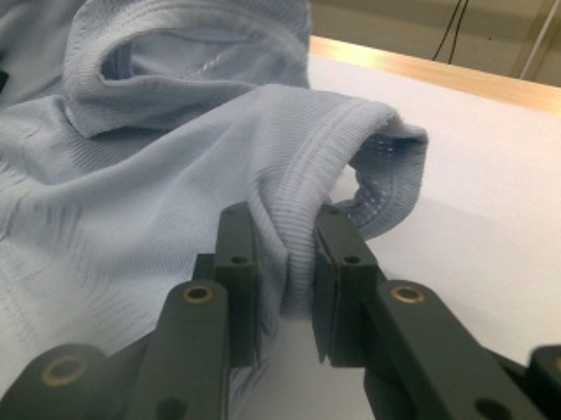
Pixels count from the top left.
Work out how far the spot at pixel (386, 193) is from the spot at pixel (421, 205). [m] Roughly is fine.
0.12 m

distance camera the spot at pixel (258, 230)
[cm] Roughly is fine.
9 cm

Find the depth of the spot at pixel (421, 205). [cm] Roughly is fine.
24 cm

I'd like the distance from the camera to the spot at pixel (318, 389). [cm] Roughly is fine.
16 cm

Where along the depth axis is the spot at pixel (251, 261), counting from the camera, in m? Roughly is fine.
0.08 m

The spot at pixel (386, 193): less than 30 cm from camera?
yes

